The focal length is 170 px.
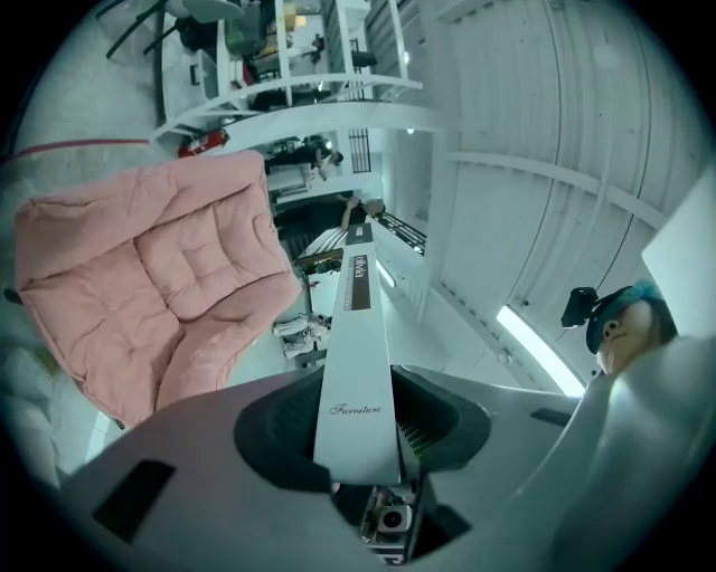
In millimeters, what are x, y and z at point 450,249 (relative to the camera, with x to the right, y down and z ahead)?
(1321, -494, 2300)

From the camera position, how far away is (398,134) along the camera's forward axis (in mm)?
3669

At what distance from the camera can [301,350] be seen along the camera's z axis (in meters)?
2.537

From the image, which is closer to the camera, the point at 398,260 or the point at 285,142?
the point at 285,142

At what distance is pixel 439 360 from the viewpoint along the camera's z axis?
9.786 feet

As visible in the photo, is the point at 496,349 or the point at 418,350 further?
the point at 418,350

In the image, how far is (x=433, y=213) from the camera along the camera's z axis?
6.878 feet

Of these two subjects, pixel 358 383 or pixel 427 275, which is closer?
pixel 358 383

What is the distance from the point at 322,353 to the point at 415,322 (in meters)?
2.079

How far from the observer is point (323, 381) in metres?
0.082

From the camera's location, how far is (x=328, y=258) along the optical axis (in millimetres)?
3774

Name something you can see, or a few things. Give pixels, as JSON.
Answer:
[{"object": "pink seat", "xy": [158, 280]}]

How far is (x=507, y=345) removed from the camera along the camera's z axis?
5.322 ft

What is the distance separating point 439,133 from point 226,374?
101.47 inches

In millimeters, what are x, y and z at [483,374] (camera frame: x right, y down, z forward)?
(1830, 1363, 2009)

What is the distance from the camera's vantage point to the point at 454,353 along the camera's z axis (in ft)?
8.849

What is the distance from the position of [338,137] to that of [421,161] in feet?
7.837

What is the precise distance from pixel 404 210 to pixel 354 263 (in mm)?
5463
